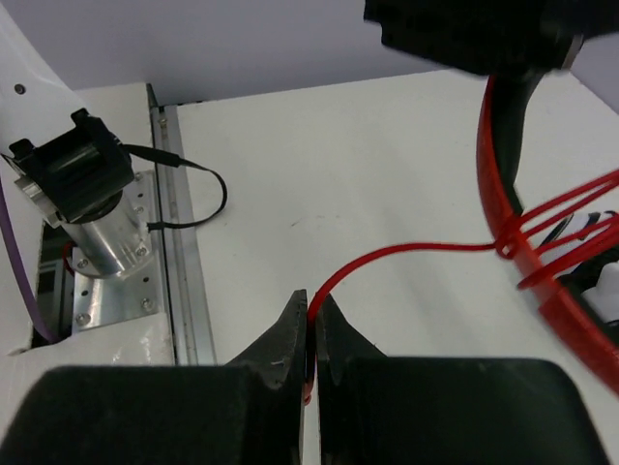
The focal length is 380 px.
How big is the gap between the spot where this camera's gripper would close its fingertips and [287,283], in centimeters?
26.8

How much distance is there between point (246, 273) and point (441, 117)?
0.392 metres

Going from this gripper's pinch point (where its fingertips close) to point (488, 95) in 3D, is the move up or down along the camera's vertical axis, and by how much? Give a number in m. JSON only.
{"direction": "up", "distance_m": 0.072}

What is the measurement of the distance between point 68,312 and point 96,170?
165 mm

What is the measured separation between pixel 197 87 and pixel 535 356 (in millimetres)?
592

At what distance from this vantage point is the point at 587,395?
362mm

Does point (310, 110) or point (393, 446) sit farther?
point (310, 110)

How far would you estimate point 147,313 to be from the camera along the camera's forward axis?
37.6 centimetres

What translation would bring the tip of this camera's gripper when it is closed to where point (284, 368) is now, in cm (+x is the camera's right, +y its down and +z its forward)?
(-0.4, 0.2, -7.5)

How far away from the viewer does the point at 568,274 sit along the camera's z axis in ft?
1.172

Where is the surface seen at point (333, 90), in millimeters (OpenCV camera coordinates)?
(30, -233, 613)

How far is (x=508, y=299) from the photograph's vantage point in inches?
16.37

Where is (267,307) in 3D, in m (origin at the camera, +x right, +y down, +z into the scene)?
(-0.049, 0.075, 0.396)

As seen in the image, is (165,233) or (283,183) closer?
(165,233)

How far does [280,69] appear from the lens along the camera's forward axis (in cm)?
62.3

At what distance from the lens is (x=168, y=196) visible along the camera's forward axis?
0.471 meters

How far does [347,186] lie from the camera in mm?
498

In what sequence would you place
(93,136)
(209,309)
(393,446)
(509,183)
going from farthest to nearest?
(209,309)
(93,136)
(509,183)
(393,446)

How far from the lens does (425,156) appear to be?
0.538 metres

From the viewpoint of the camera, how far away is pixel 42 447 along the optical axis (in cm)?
3.0

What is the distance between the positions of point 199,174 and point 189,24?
223 mm

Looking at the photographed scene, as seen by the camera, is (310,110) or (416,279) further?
(310,110)

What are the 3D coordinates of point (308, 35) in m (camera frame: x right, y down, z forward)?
(-0.010, -0.312, 0.591)

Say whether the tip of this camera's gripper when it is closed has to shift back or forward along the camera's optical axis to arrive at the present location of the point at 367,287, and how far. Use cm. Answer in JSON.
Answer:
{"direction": "forward", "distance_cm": 26.7}

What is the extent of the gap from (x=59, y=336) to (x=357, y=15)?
1.916 feet

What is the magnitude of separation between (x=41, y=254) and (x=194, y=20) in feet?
1.205

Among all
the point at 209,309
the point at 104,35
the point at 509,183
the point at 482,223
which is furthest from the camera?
the point at 104,35
